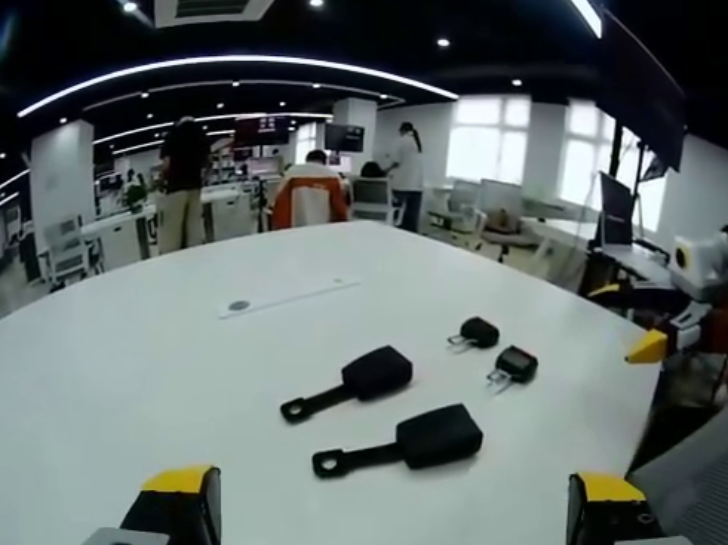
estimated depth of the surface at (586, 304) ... 0.616 meters.
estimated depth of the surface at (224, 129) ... 5.620 meters.
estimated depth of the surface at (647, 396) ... 0.299 meters.
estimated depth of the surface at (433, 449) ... 0.237 meters.
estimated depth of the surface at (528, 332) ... 0.477 meters.
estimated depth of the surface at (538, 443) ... 0.253 meters.
